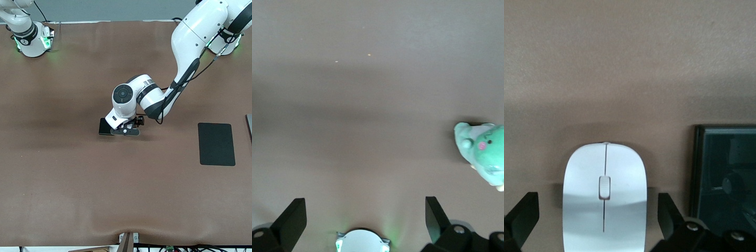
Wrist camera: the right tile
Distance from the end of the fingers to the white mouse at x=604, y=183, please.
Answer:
44 mm
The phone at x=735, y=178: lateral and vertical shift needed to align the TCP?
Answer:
right 94 mm, then up 31 mm
